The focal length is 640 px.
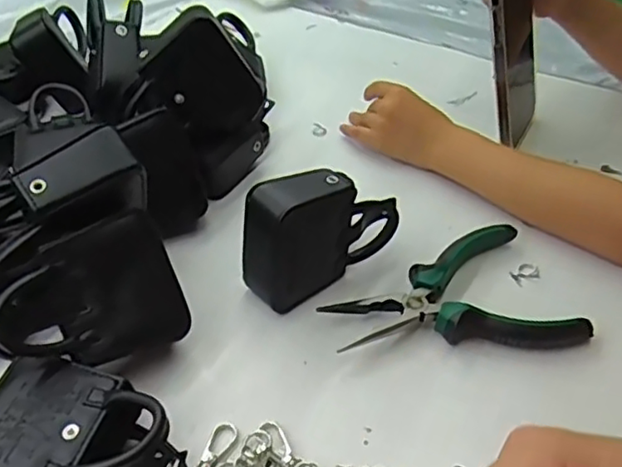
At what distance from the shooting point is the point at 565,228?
446mm

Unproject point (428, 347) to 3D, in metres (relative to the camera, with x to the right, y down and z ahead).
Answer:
(0.070, 0.068, 0.378)

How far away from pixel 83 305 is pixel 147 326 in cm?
3.5

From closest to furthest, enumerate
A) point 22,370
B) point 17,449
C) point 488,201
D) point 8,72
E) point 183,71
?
1. point 17,449
2. point 22,370
3. point 183,71
4. point 488,201
5. point 8,72

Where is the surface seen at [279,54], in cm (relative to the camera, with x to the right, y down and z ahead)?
(-3.2, -18.0, 64.4)

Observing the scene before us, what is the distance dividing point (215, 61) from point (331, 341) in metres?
0.21

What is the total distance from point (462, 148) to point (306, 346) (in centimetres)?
20.1

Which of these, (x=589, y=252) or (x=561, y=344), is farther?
(x=589, y=252)

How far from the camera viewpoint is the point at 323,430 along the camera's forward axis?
1.105 feet

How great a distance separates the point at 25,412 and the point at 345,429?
15.7 centimetres

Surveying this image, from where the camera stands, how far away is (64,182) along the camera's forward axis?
339mm

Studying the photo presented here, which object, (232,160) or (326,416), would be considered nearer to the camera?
(326,416)

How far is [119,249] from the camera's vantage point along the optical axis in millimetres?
341

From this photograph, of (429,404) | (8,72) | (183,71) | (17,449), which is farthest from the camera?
(8,72)

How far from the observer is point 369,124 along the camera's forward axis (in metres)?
0.52

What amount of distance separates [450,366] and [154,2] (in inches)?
22.43

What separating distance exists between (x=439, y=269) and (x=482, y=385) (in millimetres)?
74

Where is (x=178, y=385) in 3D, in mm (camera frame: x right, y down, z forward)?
(-74, 85, 356)

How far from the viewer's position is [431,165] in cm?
49.7

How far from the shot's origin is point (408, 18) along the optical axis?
711mm

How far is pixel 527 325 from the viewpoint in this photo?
14.76 inches

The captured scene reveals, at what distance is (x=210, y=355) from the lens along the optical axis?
374mm

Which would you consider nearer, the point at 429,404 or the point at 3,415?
the point at 3,415
